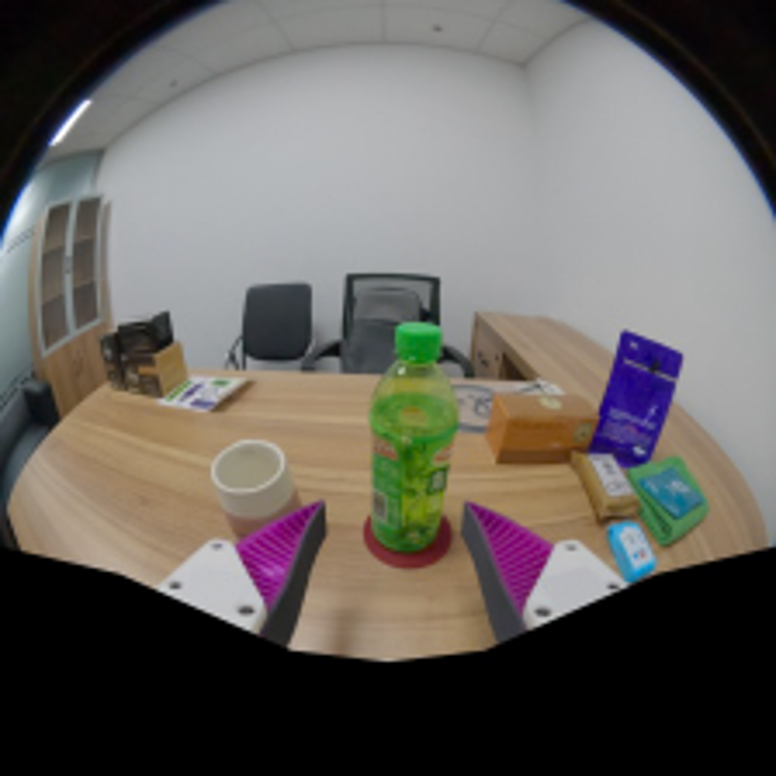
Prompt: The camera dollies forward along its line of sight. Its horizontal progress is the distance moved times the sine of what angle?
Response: 64 degrees

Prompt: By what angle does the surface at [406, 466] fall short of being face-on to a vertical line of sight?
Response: 90 degrees

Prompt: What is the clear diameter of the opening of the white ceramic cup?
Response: 7 cm

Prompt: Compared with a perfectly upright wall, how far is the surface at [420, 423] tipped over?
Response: 22 degrees

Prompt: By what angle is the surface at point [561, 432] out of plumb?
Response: 3 degrees

